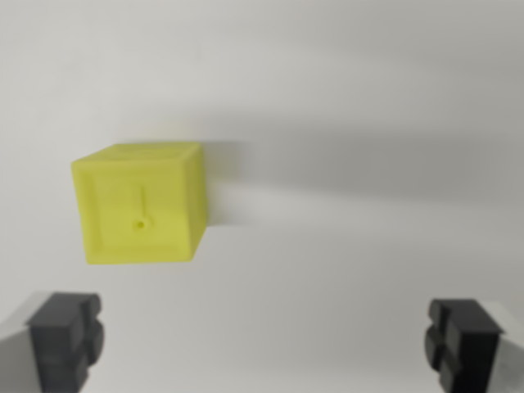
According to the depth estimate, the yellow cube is 20.7 cm from the camera.
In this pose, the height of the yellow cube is 5.3 cm.
